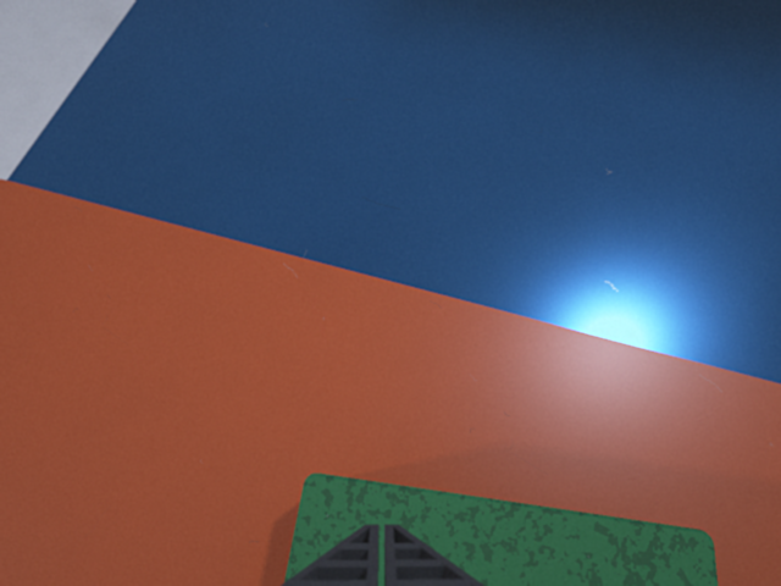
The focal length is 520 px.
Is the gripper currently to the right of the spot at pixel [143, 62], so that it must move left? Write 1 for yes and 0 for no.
1
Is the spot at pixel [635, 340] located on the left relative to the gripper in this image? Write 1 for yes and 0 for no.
0
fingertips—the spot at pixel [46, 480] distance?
Roughly 14.1 cm
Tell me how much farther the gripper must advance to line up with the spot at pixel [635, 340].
Roughly 9.3 cm
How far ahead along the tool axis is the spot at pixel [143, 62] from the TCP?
Roughly 18.3 cm
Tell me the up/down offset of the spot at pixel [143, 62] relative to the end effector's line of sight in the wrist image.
Up by 13.9 cm
